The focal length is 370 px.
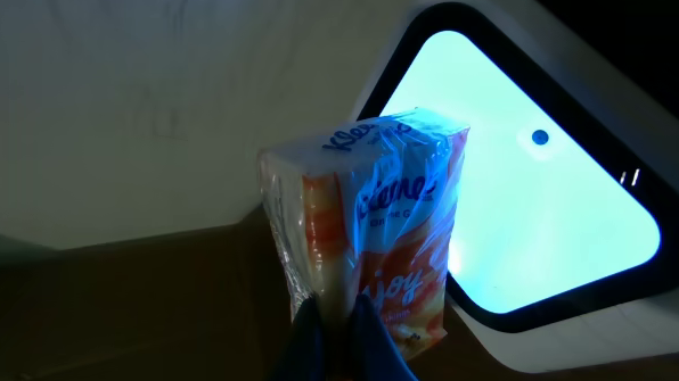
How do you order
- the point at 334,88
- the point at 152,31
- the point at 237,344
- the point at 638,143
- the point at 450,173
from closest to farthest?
the point at 638,143 → the point at 450,173 → the point at 152,31 → the point at 334,88 → the point at 237,344

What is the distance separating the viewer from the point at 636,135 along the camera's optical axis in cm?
7.4

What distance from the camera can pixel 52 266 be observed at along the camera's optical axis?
2.167 feet

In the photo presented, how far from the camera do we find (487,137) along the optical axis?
99 millimetres

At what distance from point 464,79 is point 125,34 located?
136 millimetres

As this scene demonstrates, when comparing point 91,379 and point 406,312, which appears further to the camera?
point 91,379

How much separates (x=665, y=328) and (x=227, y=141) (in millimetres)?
272

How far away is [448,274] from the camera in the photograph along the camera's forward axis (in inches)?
5.05

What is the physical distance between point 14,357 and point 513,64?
842 mm

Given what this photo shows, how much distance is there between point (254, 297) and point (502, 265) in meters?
0.76

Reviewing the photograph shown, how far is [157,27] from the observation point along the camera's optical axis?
5.86 inches

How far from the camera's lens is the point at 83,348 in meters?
0.65

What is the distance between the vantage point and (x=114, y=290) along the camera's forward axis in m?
0.70

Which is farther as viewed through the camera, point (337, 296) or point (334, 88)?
point (334, 88)

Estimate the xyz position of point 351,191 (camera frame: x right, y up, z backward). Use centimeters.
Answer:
(0.3, 0.0, -7.9)

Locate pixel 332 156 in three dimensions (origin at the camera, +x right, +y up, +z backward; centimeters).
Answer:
(-0.2, 0.8, -8.4)

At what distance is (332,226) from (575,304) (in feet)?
0.22

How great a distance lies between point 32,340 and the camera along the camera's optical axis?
0.62m

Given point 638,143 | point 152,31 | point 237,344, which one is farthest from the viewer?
point 237,344

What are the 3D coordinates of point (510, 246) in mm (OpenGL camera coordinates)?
(48, -16, -105)

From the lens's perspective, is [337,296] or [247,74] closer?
[337,296]

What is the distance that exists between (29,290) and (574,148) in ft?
2.75

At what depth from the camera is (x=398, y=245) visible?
9.8cm
